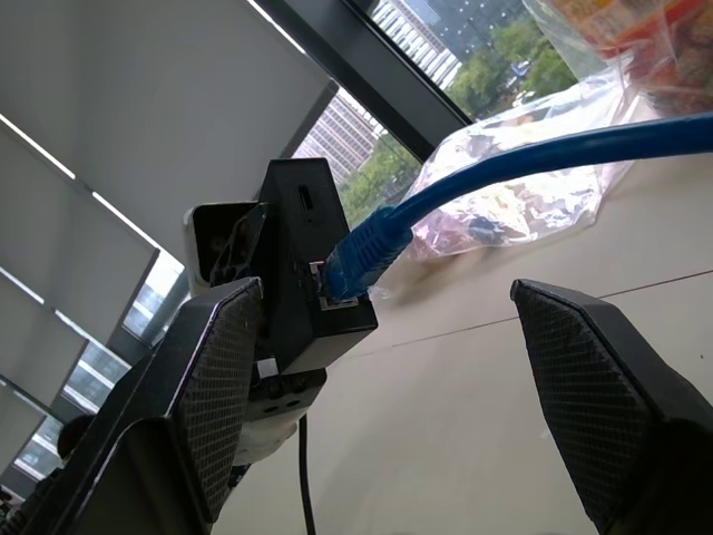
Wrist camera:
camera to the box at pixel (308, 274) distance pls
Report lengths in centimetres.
approx. 12.4 centimetres

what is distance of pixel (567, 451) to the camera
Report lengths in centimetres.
approx. 7.9 centimetres

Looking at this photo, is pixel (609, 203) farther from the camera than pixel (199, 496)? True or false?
true

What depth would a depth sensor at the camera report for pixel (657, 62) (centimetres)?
approx. 30.1 centimetres

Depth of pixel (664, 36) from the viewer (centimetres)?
approx. 29.3 centimetres

